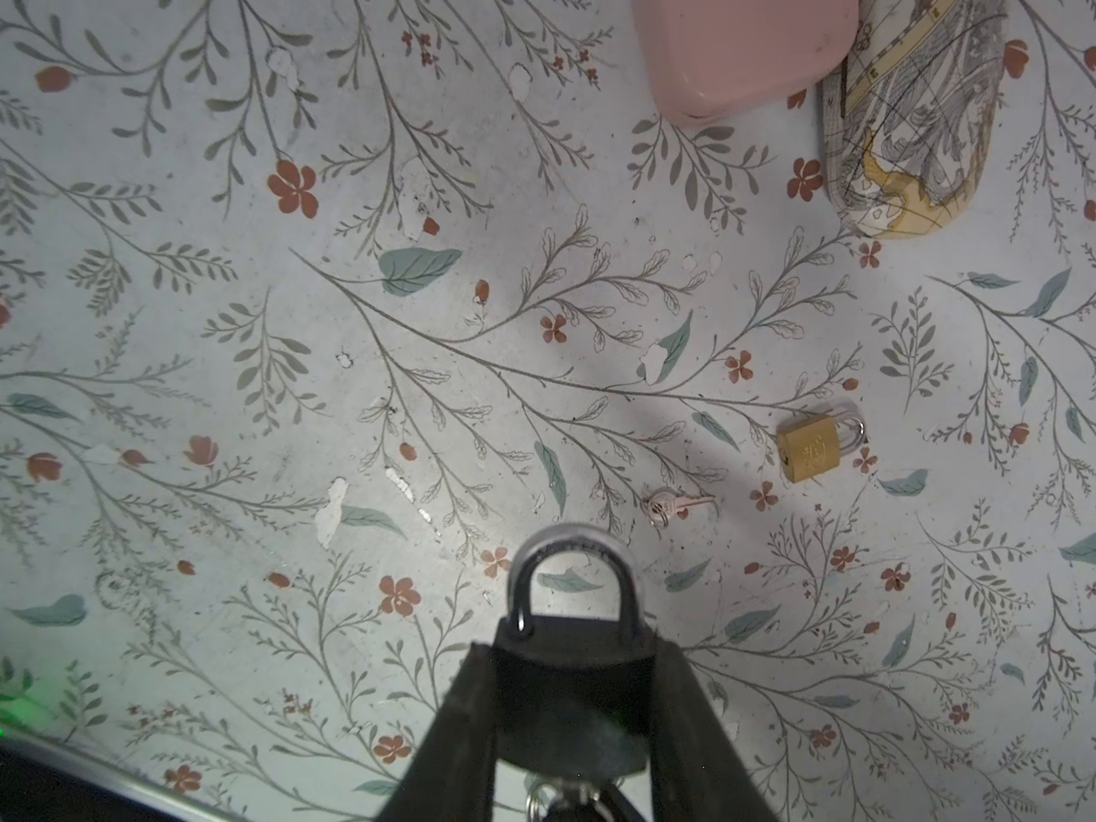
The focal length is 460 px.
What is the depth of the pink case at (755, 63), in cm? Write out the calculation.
Physical size ~ 6.8 cm
Edges: (646, 63), (839, 63)
Size in the image = 839 - 646 = 193 px
Distance from the camera = focal length * physical size / size in the image = 460 * 6.8 / 193 = 16.2 cm
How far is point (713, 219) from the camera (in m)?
0.197
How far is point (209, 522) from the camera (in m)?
0.193
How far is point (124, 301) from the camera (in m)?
0.173
